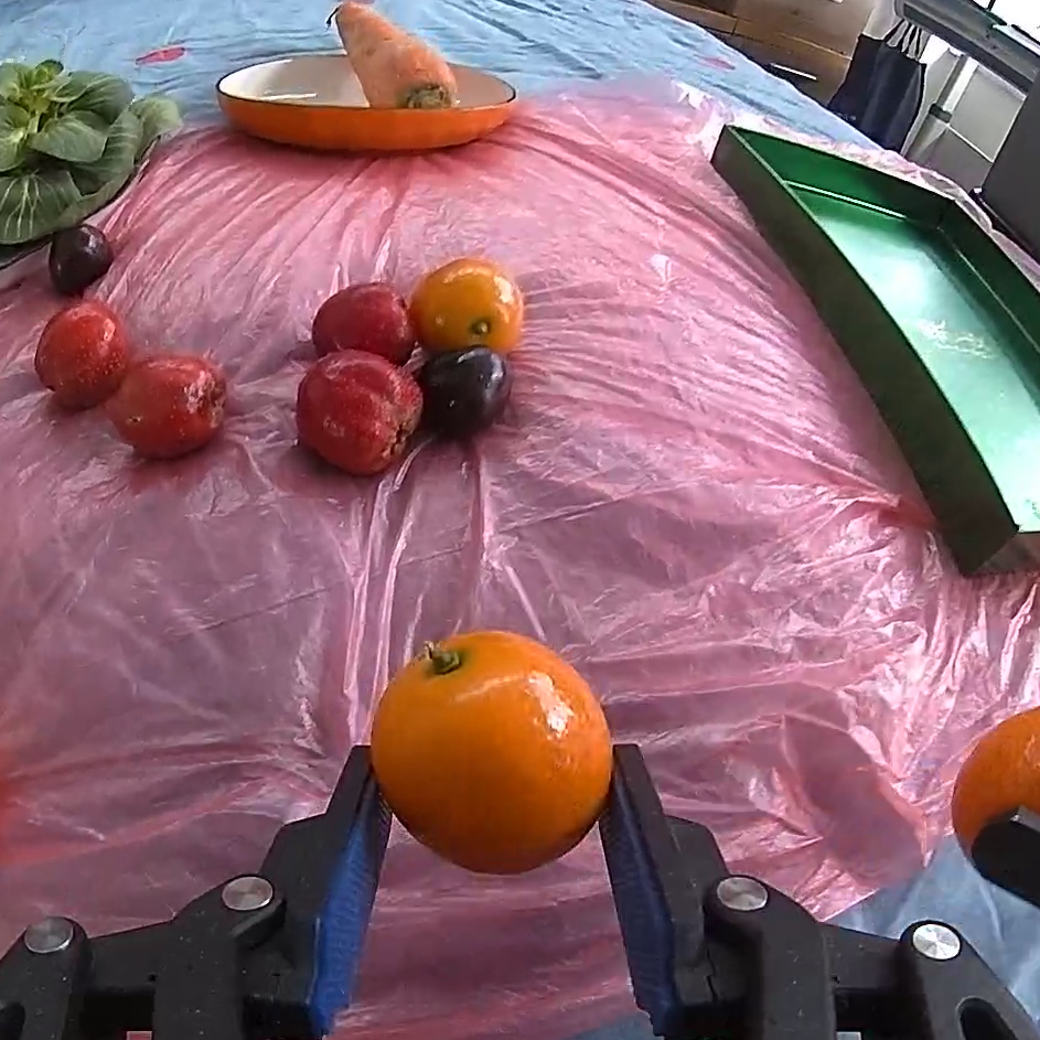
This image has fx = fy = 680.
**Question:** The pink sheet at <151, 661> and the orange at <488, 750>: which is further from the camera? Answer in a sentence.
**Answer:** I'd go with the pink sheet.

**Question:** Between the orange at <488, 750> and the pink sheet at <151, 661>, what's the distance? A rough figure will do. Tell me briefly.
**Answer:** Close to 10 centimetres.

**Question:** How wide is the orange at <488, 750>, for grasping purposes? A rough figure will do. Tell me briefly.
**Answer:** 4 centimetres, roughly.

